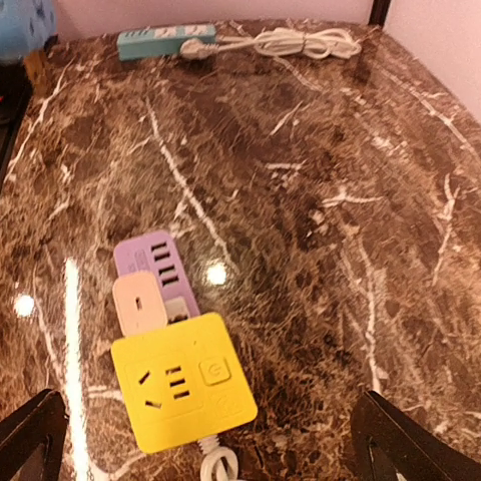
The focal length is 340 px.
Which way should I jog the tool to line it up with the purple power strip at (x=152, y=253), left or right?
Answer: left
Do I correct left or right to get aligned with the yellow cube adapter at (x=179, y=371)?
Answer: left
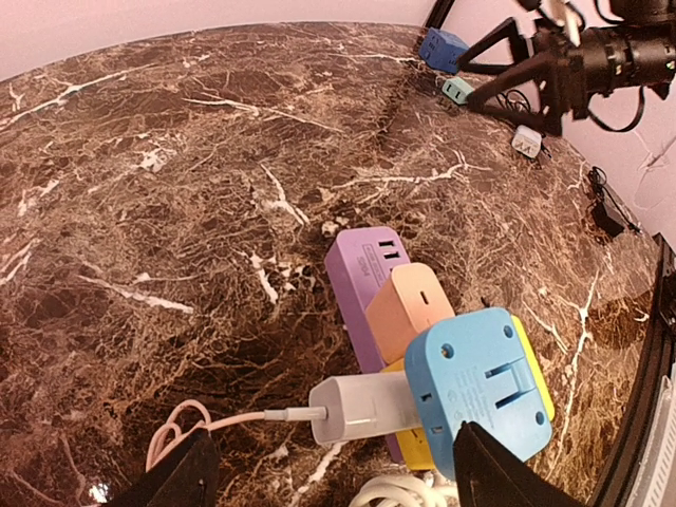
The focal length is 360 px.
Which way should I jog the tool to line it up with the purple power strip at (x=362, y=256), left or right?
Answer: right
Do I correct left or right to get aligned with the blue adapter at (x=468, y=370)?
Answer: right
